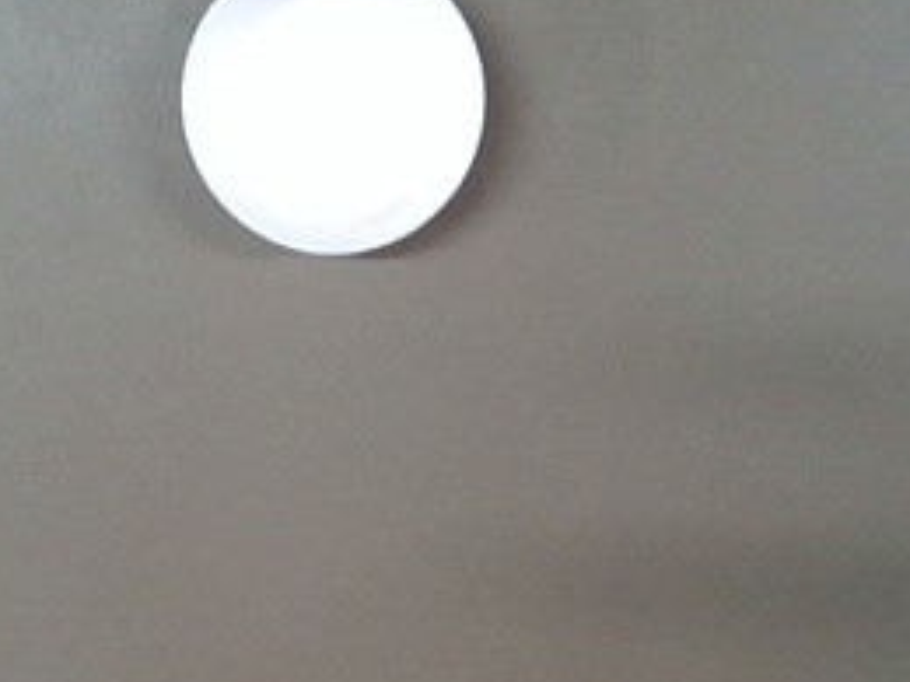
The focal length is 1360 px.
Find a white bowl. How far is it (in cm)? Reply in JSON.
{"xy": [330, 89], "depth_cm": 57.3}
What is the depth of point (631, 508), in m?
0.604
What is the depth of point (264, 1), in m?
0.554
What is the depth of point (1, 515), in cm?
62.3
